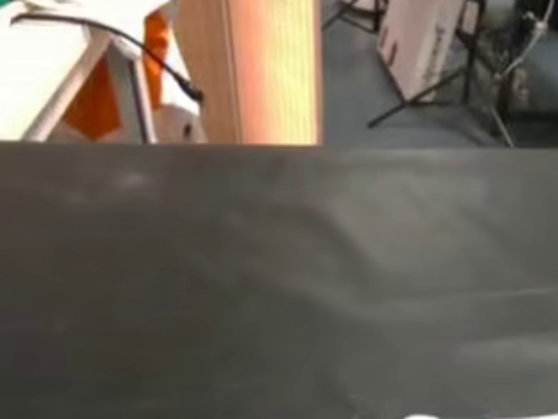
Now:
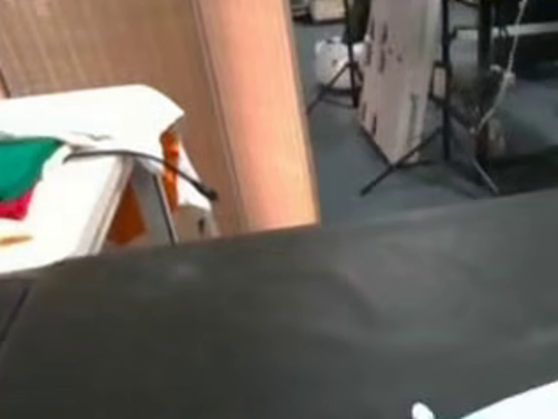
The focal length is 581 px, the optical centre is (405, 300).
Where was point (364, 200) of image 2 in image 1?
[370, 133]
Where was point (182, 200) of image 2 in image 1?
[167, 98]
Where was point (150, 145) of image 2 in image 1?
[129, 24]
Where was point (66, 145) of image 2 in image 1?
[19, 2]
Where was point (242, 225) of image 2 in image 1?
[235, 138]
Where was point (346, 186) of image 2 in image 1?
[354, 115]
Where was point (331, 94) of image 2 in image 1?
[351, 13]
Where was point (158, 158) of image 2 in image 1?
[135, 40]
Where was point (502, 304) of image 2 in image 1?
[538, 288]
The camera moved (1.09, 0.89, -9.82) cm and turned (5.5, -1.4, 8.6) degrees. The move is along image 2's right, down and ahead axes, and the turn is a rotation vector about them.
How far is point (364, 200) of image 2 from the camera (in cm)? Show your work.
Same point in image 1: (370, 133)
Lens distortion: small
Without the rotation = (370, 133) rotated by (-5.5, 1.4, -8.6) degrees = (365, 198)
Shift in y = 198 − 200 = -2 px, too small to triangulate
Estimated depth ≈ 237.5 cm
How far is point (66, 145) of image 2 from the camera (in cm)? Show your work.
Same point in image 1: (19, 2)
Lens distortion: small
Without the rotation = (19, 2) rotated by (-5.5, 1.4, -8.6) degrees = (19, 129)
Shift in x = 19 − 66 = -47 px
Pixels from centre = 19 − 405 = -386 px
Depth = (focal length × move right − pixels from centre × move ahead) ÷ shift = (581 × 1.09 − (-386) × (-9.82)) ÷ (-47) = (633.29 − 3790.52) ÷ (-47) = -3157.23 ÷ (-47) = 67.2 cm
